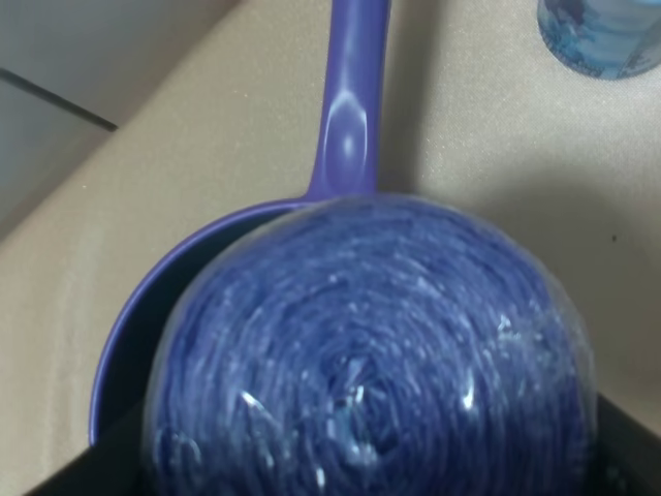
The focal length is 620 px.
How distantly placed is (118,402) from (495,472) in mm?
167

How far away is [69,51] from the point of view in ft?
0.728

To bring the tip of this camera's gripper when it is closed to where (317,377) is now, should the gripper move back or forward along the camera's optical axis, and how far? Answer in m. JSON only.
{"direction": "back", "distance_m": 0.050}

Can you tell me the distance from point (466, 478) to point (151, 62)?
0.221 m

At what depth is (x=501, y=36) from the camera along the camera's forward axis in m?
0.226

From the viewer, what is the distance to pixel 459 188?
0.739 ft

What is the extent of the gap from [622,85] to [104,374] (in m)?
0.199

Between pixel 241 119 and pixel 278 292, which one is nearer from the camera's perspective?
pixel 278 292

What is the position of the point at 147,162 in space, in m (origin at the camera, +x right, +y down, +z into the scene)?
(-0.074, -0.035, 0.248)

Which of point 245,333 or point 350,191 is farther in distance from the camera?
point 350,191

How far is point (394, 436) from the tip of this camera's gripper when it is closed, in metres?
0.053

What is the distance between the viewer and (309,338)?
0.248 feet

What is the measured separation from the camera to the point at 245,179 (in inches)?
9.47

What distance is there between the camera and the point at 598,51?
7.85 inches

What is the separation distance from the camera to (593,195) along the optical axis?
0.712 feet

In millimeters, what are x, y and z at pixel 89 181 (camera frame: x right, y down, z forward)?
(-99, -28, 252)

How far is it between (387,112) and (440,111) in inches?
0.75

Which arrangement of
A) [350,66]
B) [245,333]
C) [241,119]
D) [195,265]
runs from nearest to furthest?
[245,333], [350,66], [195,265], [241,119]

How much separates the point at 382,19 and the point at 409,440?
0.481ft

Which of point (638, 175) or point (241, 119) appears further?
point (241, 119)

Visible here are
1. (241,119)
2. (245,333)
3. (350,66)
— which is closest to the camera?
(245,333)

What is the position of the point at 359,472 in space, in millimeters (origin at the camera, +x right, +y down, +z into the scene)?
(3, 25, 71)

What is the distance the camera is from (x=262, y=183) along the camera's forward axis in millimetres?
239

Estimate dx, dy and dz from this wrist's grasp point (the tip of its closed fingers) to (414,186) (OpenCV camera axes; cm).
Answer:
(2.5, -5.4, 10.4)

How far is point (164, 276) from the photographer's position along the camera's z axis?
20.7 cm

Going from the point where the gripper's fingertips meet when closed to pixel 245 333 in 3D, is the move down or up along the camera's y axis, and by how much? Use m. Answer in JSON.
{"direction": "up", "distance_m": 0.020}

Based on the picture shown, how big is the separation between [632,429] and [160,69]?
0.224 m
